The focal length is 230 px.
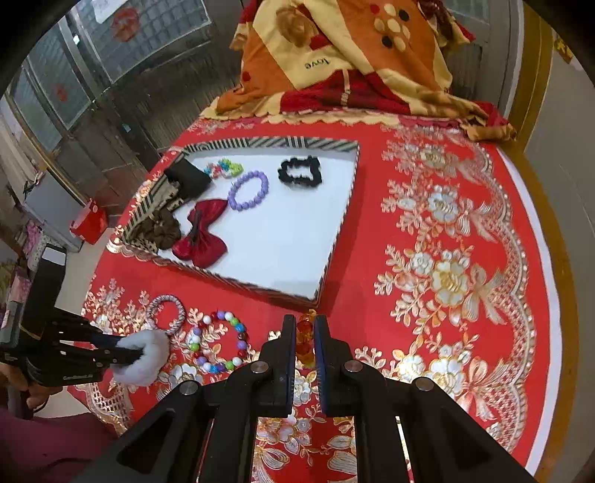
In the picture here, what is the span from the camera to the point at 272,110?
16.52 inches

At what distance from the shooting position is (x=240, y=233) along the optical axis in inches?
11.15

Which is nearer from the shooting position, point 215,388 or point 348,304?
point 215,388

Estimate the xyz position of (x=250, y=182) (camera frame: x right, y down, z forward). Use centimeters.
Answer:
(-7.4, -12.3, 32.4)

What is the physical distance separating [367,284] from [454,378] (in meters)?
0.138

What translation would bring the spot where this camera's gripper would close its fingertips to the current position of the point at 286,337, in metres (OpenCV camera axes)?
(-0.007, -0.003, -0.030)

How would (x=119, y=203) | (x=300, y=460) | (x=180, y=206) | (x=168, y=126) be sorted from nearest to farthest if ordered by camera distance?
(x=300, y=460) < (x=180, y=206) < (x=168, y=126) < (x=119, y=203)

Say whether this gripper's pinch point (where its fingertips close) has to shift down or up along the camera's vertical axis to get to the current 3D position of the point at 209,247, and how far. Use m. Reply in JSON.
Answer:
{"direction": "up", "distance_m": 0.057}

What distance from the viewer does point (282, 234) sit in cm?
27.0

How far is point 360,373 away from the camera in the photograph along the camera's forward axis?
0.074m

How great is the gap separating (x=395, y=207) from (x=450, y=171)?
0.139 metres

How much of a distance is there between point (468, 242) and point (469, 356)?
0.449 feet

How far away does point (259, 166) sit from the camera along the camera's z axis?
0.339 meters

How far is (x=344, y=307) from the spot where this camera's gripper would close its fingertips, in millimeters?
103

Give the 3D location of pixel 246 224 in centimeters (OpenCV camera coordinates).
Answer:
(-6.8, -5.0, 28.7)

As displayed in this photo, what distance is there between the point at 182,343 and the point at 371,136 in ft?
1.402

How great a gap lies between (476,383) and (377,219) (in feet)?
0.725

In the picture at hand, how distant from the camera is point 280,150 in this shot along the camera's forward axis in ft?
1.090

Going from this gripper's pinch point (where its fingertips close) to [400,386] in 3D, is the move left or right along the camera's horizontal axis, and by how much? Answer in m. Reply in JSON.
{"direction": "right", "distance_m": 0.035}

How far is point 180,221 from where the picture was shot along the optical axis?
1.040 feet

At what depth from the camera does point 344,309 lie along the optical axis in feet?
0.728

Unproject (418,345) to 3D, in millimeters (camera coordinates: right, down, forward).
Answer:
(114, 79, 191)

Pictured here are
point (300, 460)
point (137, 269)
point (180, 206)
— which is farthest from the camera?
point (180, 206)

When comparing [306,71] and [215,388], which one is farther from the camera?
[306,71]

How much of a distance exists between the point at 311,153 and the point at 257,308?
0.785ft

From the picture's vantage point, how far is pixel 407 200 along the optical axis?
268 mm
